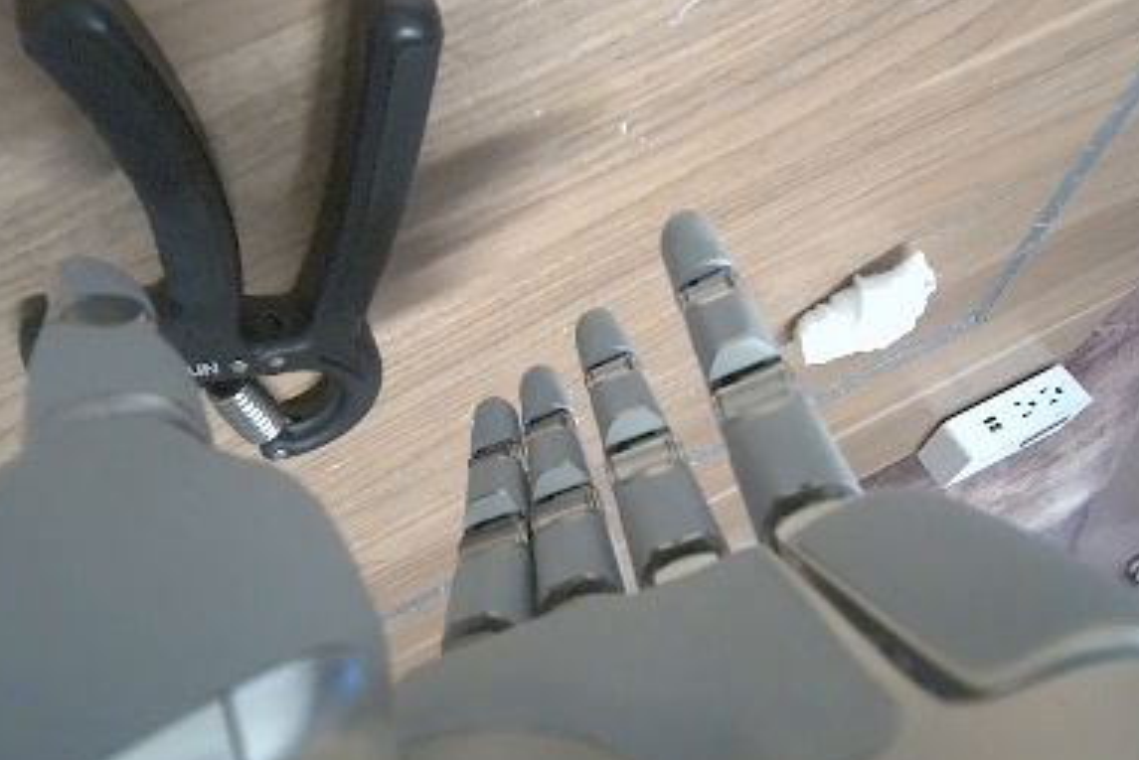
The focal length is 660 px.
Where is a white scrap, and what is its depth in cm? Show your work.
Pixel: (869, 314)
Edge pixels: (853, 284), (885, 348)
Span in pixels = √((885 - 853)² + (348 - 284)²) = 72 px
Physical span ≈ 3.6 cm
Depth = focal length × physical span / span in pixels = 660 × 3.6 / 72 = 33.0 cm
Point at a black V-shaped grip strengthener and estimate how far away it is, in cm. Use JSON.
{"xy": [245, 338], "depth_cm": 19.9}
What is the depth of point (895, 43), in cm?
23.8
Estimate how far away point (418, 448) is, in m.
0.317
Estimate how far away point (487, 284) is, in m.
0.249
